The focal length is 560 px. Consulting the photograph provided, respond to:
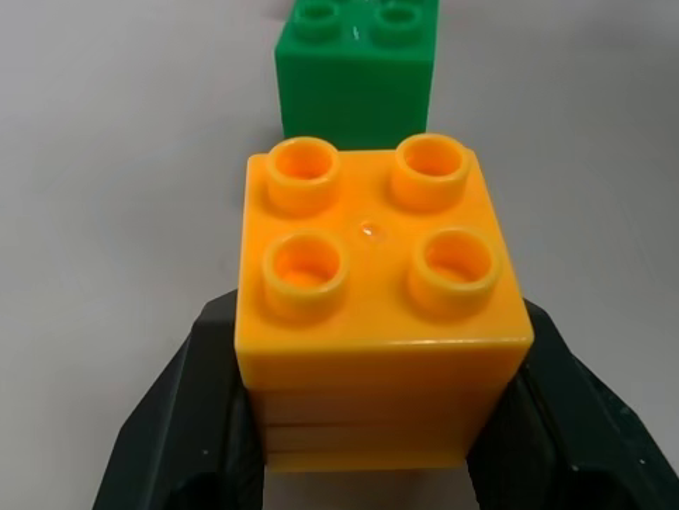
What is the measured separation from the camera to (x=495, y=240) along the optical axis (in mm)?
72

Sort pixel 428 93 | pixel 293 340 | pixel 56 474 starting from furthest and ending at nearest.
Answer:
pixel 428 93, pixel 56 474, pixel 293 340

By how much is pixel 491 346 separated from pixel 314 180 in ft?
0.100

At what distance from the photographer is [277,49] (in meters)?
0.112

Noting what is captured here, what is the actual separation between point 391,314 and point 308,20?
7.3 cm

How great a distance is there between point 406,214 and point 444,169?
1.0 centimetres

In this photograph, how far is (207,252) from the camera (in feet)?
0.402

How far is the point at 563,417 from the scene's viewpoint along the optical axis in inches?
2.48

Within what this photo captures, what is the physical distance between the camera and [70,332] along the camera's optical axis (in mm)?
109

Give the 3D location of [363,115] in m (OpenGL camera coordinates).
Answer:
(0.005, 0.030, -0.120)

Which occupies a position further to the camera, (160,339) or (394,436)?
(160,339)

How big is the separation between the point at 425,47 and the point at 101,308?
0.085 metres

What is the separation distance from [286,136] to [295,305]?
7.1cm

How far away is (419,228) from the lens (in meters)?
0.074

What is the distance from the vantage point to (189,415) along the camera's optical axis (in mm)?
62

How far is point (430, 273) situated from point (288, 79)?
0.068 meters

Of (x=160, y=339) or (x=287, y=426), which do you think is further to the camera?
(x=160, y=339)

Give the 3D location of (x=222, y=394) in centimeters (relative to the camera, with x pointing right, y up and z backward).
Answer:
(-1.4, -1.7, -6.5)

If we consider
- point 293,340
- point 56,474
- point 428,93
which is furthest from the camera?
point 428,93

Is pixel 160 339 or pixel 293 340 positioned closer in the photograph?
pixel 293 340

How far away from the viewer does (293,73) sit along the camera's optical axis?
114 mm

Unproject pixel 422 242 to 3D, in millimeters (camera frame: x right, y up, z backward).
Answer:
(10, 1, -67)

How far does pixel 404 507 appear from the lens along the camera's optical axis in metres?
0.082
